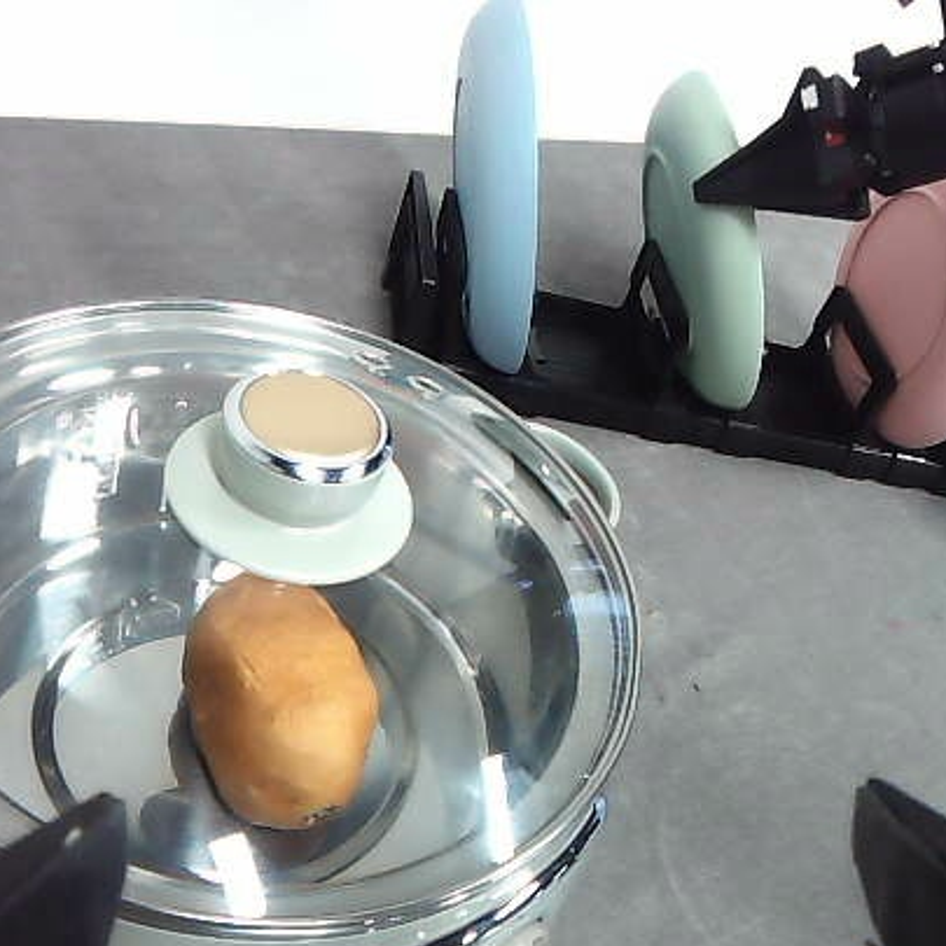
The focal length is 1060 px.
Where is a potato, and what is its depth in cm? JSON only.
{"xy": [281, 694], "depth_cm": 33.8}
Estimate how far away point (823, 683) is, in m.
0.581
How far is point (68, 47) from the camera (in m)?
0.690
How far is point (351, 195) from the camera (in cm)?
77.4
